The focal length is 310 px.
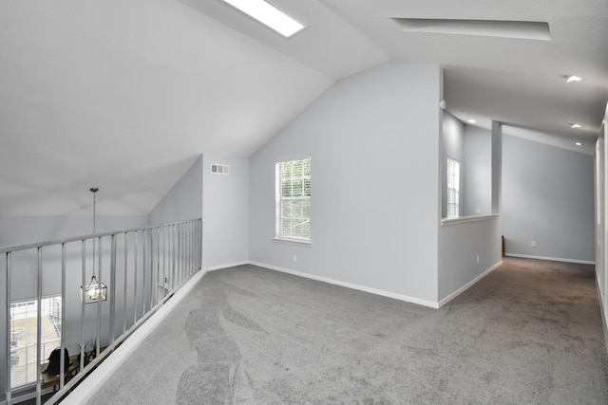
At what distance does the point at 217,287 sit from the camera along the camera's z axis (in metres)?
4.42

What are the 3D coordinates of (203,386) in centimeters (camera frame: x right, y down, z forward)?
(-66, 121, 206)

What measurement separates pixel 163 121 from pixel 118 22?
5.01ft

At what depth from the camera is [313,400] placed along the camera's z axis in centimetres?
192

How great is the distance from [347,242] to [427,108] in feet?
6.71

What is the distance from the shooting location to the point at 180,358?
2.42 meters

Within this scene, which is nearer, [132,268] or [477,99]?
[477,99]

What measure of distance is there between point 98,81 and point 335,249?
11.7 ft

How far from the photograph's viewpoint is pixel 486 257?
17.2 feet

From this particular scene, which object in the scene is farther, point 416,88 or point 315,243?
point 315,243

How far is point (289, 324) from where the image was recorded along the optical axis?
3109 millimetres

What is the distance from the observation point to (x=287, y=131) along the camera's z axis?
18.0ft

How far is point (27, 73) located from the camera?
2.93 metres

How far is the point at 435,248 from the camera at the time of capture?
363 centimetres

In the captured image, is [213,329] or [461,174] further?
[461,174]

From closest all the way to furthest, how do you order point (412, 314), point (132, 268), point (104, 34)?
1. point (104, 34)
2. point (412, 314)
3. point (132, 268)

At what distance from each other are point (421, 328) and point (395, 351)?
23.6 inches

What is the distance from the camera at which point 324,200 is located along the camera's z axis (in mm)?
4840

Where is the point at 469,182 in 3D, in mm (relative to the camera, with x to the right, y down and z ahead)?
(4030, -485, 7633)

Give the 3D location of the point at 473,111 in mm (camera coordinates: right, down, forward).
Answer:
(2994, -1610, 5543)

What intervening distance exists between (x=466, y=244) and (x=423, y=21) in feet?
9.82

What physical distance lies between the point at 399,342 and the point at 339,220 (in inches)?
85.1

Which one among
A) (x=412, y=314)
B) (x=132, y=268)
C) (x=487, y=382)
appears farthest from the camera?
(x=132, y=268)
